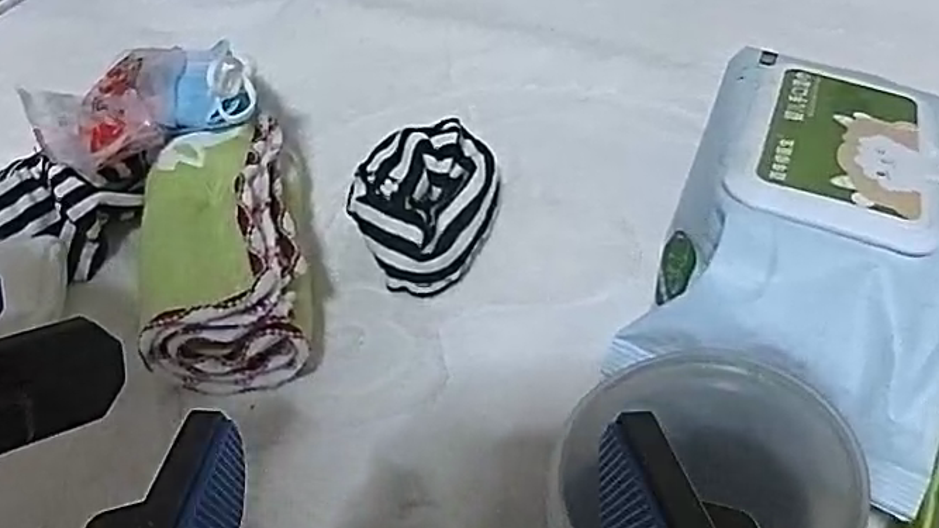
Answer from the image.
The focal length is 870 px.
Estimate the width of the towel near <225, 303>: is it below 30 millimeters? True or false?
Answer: false
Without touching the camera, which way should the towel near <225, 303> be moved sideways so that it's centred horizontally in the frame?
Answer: right
